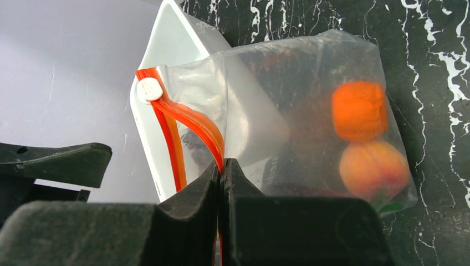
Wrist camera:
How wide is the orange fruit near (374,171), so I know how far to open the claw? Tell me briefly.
Something like 0.060 metres.

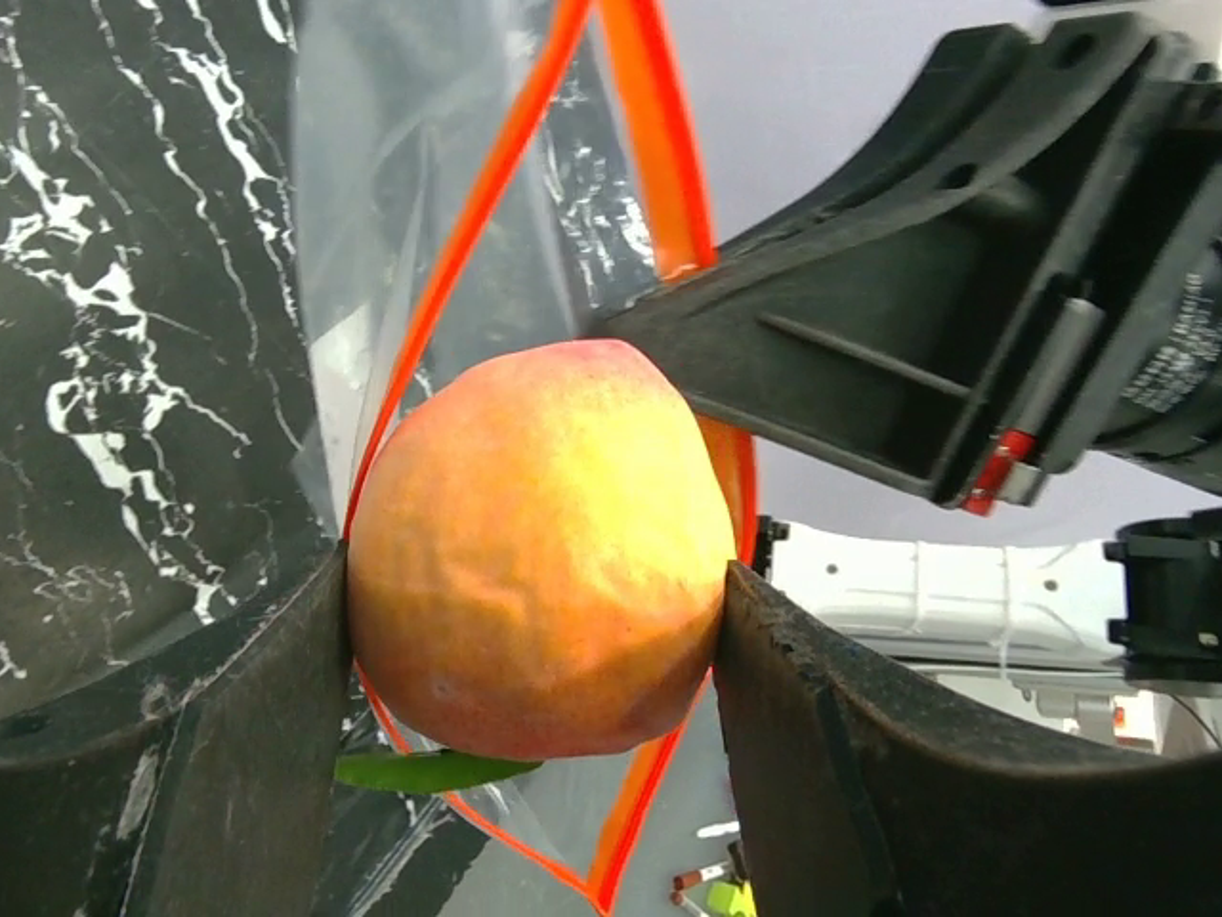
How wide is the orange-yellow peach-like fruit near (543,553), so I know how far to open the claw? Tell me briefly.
Something like 0.060 metres.

